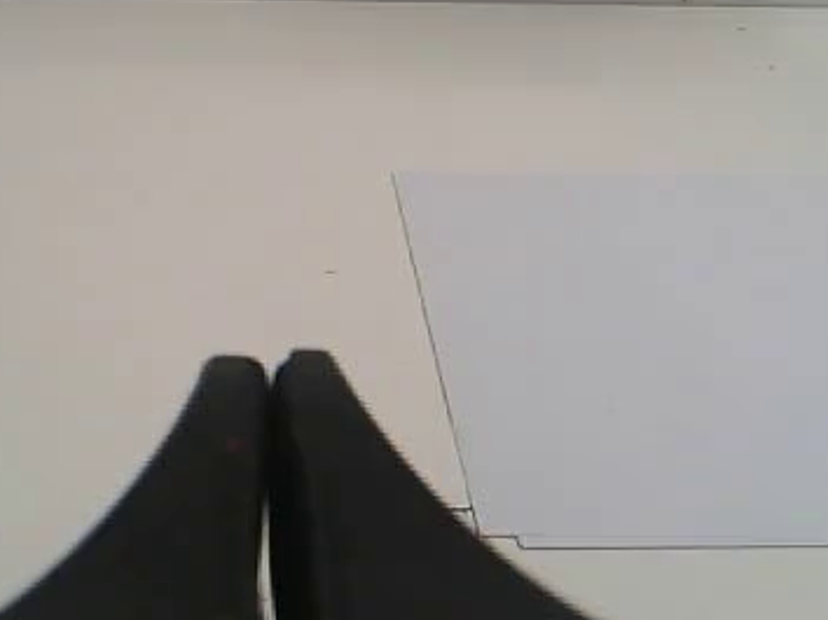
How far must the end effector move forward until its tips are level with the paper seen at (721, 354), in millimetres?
286
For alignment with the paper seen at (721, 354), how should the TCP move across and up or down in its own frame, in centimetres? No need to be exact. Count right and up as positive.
(17, -15)
